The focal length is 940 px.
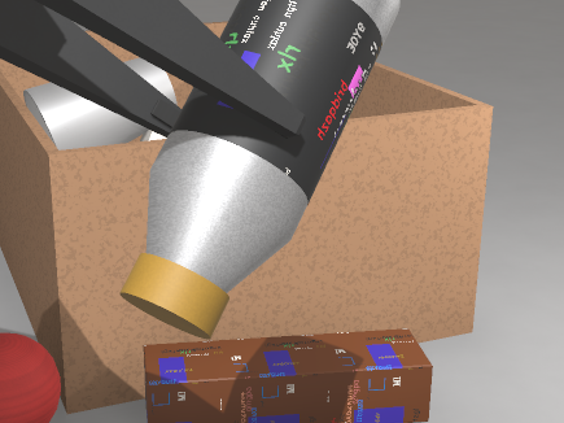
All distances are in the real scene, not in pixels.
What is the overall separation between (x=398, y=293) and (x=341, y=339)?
0.253 ft

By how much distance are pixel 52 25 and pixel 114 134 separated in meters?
0.356

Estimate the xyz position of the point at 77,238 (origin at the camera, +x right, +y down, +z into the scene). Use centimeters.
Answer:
(-12.1, 1.6, 55.2)

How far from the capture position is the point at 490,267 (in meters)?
0.814

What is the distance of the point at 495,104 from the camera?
1.350 metres

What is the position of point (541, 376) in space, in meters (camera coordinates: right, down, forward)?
(0.173, 0.111, 0.646)

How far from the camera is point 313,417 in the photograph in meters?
0.576

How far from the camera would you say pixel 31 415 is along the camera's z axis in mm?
532

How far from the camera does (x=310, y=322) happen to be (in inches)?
25.25

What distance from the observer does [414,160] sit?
63.2cm

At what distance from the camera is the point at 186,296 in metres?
0.266

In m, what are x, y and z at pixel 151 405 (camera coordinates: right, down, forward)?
(-0.077, 0.114, 0.554)

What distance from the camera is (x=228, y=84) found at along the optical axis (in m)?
0.254

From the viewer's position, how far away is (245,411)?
22.29 inches
